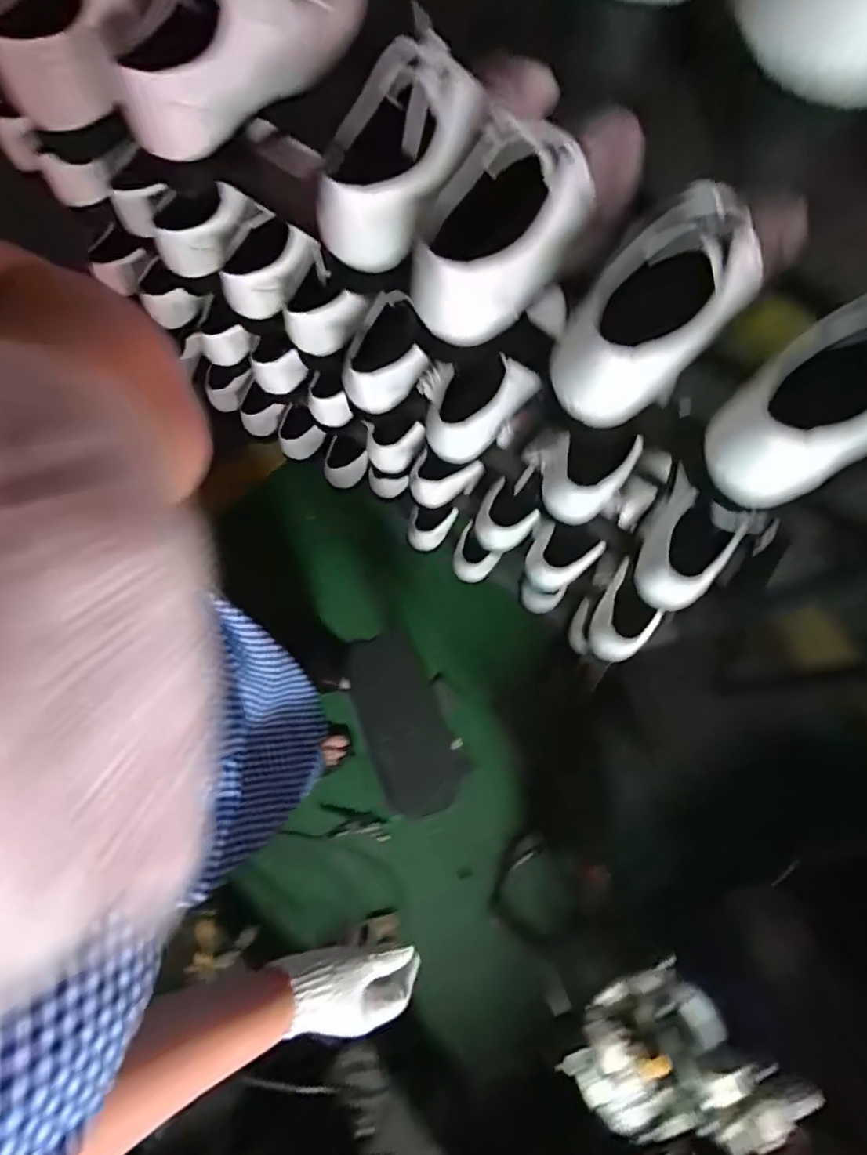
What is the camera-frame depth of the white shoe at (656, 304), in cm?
39.0
